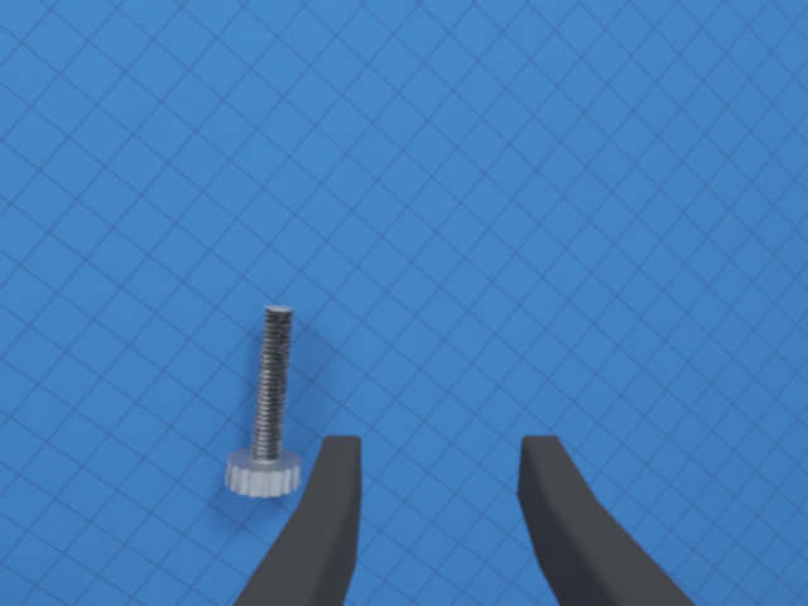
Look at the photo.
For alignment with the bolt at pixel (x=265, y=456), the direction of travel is left.
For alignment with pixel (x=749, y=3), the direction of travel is right.
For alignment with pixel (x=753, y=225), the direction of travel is right.
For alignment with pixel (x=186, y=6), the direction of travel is left.
